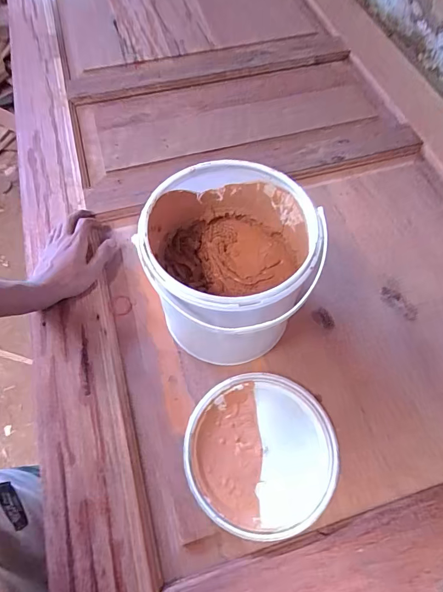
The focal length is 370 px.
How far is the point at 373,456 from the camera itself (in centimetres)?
45.3

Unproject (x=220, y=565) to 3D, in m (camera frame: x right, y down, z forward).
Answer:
(-0.001, 0.289, 0.401)

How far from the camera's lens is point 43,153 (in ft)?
2.254

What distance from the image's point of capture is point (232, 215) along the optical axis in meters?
0.490

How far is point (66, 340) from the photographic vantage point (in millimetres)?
504

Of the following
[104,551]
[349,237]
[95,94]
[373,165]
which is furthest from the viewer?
[95,94]

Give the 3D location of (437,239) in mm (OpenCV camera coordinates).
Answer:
(348, -91, 602)

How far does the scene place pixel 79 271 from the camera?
1.737 ft

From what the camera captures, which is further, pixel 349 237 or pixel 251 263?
pixel 349 237

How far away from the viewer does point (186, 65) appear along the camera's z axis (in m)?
0.793

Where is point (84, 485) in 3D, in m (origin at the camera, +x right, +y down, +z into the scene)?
(-0.155, 0.215, 0.423)

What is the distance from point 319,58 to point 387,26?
43.3 centimetres

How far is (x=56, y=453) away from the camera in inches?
17.36

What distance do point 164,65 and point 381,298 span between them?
661 mm

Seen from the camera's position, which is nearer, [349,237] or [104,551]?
[104,551]

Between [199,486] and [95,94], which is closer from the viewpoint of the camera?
[199,486]

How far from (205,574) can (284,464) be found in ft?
0.458

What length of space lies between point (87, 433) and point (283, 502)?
0.243 m

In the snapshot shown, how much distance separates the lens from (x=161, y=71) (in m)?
0.788

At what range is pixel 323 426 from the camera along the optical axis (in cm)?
45.0

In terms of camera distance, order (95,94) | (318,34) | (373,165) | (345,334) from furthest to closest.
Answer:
(318,34)
(95,94)
(373,165)
(345,334)

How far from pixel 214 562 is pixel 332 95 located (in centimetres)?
81.8

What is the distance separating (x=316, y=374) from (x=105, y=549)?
318mm
